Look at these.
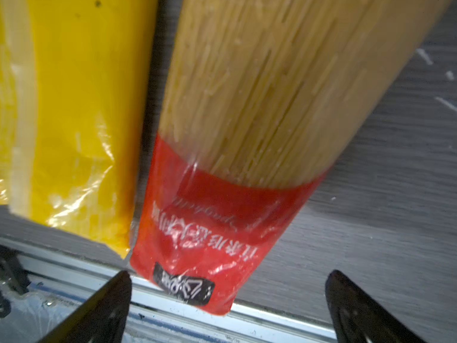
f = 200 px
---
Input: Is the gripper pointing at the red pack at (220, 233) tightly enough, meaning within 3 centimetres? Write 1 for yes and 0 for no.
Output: 1
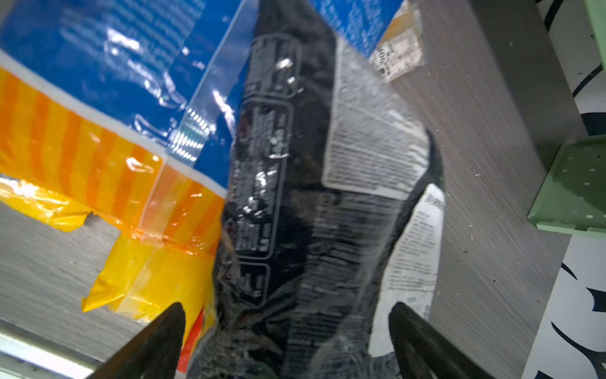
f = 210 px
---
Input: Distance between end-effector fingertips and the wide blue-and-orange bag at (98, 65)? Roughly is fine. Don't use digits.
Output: twelve centimetres
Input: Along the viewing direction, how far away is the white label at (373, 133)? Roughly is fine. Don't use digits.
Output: ten centimetres
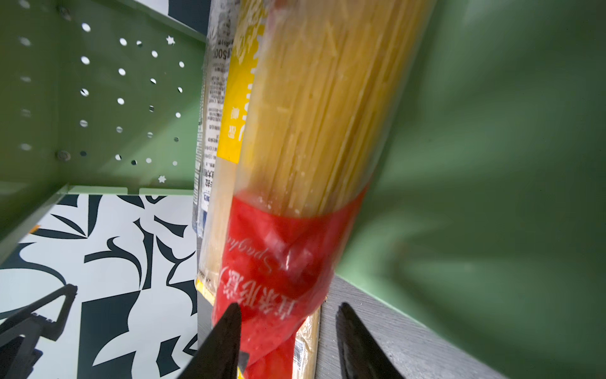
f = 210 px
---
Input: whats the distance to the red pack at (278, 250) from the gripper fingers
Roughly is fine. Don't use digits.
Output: three centimetres
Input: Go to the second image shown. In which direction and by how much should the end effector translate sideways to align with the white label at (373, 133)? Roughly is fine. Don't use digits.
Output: right by four centimetres
